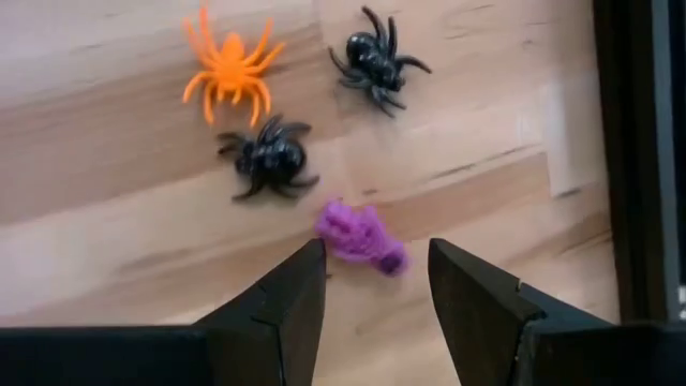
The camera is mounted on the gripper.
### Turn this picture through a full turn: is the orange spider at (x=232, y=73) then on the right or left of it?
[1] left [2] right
1

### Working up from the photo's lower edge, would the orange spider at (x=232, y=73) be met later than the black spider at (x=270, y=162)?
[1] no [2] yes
2

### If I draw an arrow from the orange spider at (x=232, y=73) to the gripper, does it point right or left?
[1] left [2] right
2

